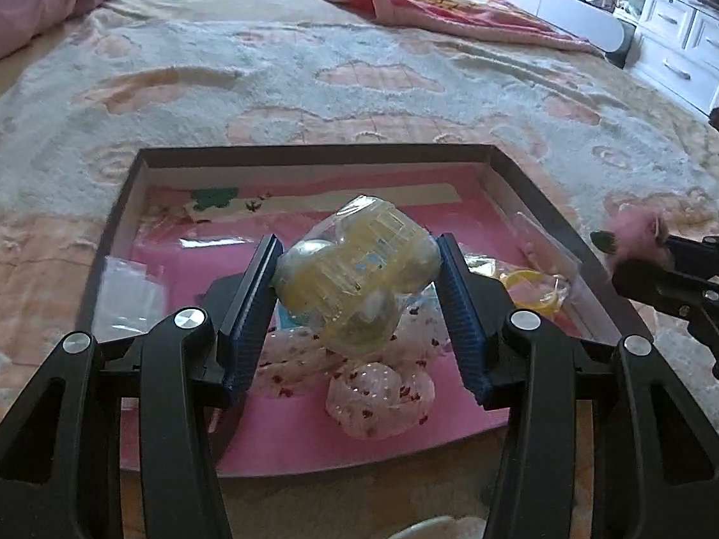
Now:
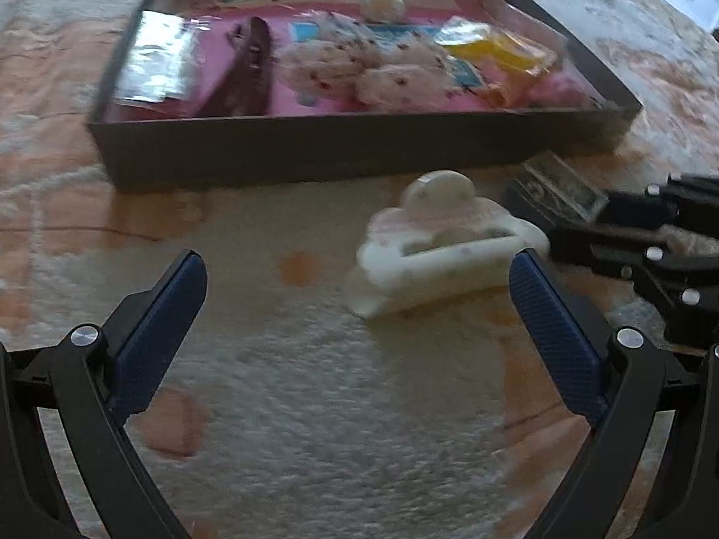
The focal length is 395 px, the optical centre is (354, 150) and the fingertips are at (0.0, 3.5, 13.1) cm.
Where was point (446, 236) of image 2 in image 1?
out of view
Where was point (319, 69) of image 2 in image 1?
[284, 372]
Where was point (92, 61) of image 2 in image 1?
[60, 291]
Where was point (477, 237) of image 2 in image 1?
out of view
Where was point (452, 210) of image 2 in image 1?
out of view
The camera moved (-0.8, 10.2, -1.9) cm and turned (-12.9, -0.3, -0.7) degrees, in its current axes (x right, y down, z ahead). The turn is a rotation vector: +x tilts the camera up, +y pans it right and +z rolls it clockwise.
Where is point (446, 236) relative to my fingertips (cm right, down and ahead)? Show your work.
Match in image 1: out of view, so can't triangulate
Estimated depth ≈ 13.0 cm
Right of the camera ≈ 3.2 cm
Down from the camera ≈ 3.0 cm
Offset = (right, down, depth) - fingertips = (3.2, 3.0, 13.0) - (0.0, 3.5, 13.1) = (3.2, -0.5, -0.1) cm
If I closed now, would that point be between the fingertips? maybe
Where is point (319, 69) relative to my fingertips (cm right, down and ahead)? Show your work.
Match in image 1: (284, 372)
Lens distortion: too large to triangulate
Estimated depth ≈ 18.5 cm
Right of the camera = (x - centre x) · depth / focal length = (319 - 354) · 18.5 / 395 = -1.6 cm
Down from the camera = (y - centre y) · depth / focal length = (69 - 150) · 18.5 / 395 = -3.8 cm
Offset = (right, down, depth) - fingertips = (-1.6, -3.8, 18.5) - (0.0, 3.5, 13.1) = (-1.6, -7.3, 5.4) cm
If I closed now, would that point be between the fingertips? no
